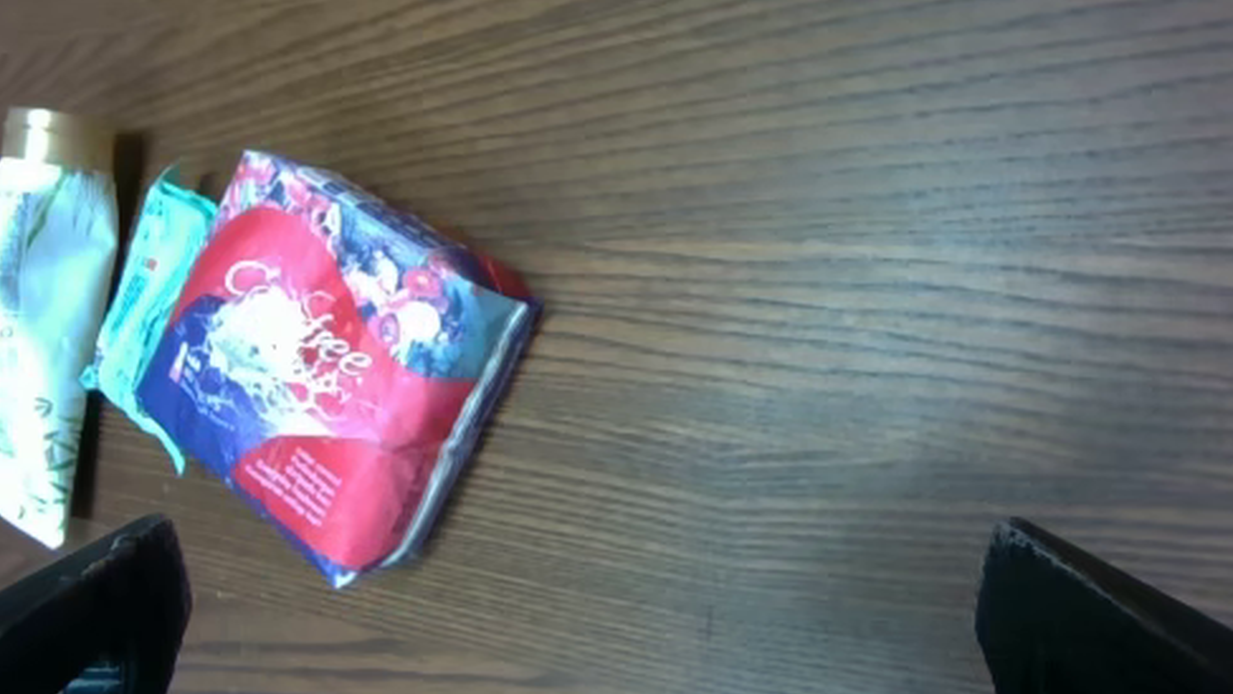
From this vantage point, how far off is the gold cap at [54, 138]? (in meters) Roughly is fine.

0.40

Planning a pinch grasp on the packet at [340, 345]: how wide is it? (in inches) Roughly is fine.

5

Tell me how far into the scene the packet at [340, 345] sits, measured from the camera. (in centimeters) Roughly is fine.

29

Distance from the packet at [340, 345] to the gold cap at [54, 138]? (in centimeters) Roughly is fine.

22

